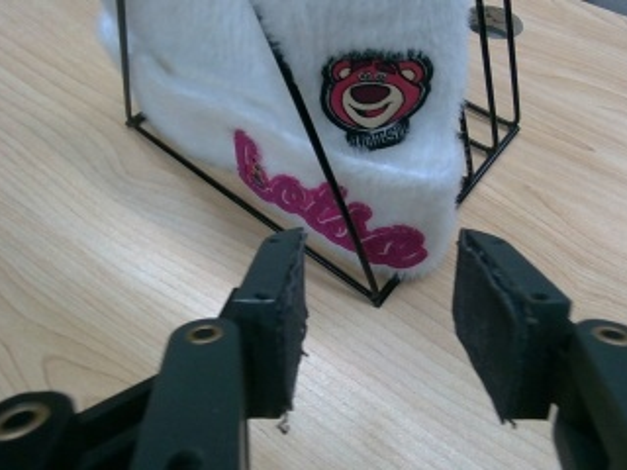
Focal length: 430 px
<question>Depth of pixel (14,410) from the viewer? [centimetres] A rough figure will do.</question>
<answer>6 centimetres</answer>
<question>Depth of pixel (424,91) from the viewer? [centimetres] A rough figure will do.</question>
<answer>14 centimetres</answer>
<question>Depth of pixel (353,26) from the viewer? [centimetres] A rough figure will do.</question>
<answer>12 centimetres</answer>
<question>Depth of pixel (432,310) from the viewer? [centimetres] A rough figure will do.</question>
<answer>20 centimetres</answer>
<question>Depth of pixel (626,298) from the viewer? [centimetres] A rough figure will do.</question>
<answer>20 centimetres</answer>
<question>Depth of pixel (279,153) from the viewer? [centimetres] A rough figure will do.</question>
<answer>19 centimetres</answer>
